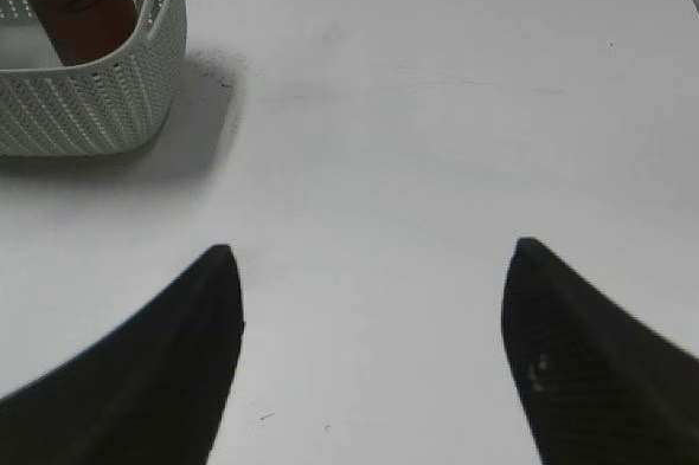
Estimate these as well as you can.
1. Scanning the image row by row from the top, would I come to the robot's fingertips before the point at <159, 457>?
yes
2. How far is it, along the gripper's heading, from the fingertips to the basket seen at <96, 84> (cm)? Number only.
20.2
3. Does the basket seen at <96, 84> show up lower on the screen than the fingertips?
no
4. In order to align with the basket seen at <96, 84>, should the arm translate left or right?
left
